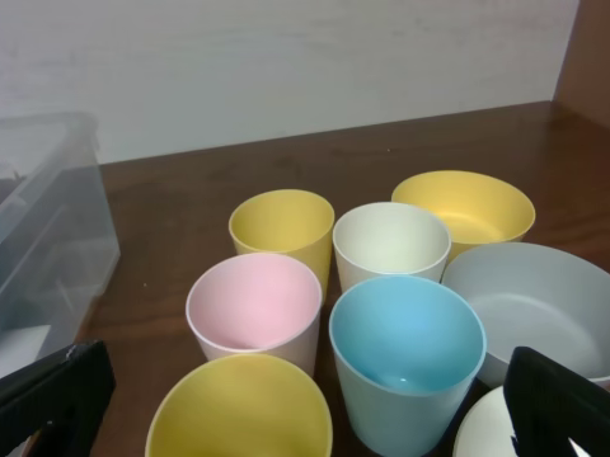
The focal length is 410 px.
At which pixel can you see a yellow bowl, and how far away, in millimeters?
(463, 202), 415 millimeters

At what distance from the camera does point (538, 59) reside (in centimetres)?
63.6

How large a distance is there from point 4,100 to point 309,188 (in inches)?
15.77

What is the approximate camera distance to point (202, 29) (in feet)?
1.695

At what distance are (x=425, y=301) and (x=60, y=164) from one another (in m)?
0.262

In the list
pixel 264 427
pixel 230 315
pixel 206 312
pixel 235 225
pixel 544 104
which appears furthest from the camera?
pixel 544 104

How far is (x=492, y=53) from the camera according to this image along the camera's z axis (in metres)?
0.615

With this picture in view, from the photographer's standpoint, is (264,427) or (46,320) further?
(46,320)

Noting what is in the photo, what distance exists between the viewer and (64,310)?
30.6 centimetres

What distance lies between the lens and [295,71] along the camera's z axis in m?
0.570

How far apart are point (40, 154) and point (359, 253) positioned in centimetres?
29.9

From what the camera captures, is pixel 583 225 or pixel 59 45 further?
pixel 59 45

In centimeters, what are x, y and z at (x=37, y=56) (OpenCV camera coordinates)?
(-32.4, -20.9, 49.2)

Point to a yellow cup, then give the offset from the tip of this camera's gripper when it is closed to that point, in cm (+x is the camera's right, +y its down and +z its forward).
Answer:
(281, 229), offset (-1.8, -3.4, 24.0)

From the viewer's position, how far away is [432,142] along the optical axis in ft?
1.889

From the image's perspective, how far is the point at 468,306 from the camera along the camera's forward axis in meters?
0.213

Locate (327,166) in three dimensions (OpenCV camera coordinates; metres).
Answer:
(0.029, -0.080, 0.535)

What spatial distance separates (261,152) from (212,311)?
36.5 centimetres

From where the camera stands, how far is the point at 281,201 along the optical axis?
325 millimetres
